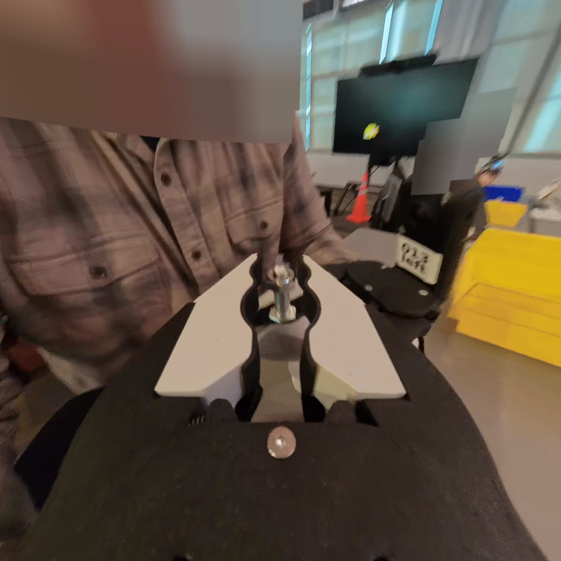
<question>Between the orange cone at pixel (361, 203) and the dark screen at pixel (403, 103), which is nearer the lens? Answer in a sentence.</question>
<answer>In the comparison between the dark screen at pixel (403, 103) and the orange cone at pixel (361, 203), the closer to the camera is the dark screen.</answer>
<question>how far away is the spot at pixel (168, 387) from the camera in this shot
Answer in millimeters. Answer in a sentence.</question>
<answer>The spot at pixel (168, 387) has a depth from the camera of 64 mm.</answer>
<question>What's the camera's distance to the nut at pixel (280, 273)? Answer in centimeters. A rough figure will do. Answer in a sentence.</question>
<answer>Along the camera's viewing axis, the nut at pixel (280, 273) is 13 cm out.</answer>
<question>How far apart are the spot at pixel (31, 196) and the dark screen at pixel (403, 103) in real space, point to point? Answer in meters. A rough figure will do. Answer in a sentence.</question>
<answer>The distance separating the spot at pixel (31, 196) and the dark screen at pixel (403, 103) is roughly 3.97 m.</answer>
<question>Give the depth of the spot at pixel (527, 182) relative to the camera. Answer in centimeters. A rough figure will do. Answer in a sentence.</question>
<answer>The distance from the camera to the spot at pixel (527, 182) is 361 cm.</answer>
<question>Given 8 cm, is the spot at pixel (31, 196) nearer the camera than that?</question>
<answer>No</answer>
